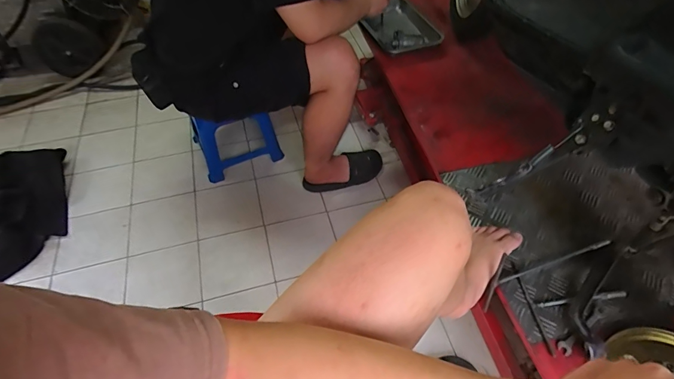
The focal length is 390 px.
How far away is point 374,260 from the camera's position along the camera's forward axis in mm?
344

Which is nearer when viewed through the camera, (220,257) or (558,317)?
(558,317)

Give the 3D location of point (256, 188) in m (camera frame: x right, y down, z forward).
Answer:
(-0.268, -0.005, 1.303)

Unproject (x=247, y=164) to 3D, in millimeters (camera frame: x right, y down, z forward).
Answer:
(-307, -88, 1342)

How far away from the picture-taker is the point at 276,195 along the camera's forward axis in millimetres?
1280

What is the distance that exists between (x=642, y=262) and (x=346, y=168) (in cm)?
80.5

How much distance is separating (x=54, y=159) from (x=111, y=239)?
43.8 centimetres

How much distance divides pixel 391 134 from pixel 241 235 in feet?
2.127

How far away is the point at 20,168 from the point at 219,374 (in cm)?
144.9

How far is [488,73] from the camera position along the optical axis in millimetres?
1271

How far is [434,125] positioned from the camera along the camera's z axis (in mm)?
1013

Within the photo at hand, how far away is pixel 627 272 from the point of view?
2.397ft

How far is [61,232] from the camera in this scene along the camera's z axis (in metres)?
1.174

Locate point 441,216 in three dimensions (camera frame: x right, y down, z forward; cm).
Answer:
(9.4, 2.5, 34.7)

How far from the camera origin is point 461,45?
132.3 centimetres

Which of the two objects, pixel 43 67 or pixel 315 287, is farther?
pixel 43 67

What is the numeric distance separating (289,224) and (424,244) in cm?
88.5

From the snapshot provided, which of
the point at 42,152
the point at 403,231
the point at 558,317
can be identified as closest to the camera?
the point at 403,231

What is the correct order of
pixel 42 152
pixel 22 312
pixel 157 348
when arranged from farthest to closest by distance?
pixel 42 152 > pixel 157 348 > pixel 22 312

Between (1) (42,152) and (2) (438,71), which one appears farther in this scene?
(1) (42,152)

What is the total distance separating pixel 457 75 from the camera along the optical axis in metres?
1.158

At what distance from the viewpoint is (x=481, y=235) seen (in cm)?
73.8

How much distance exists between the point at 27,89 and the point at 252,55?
4.325 feet
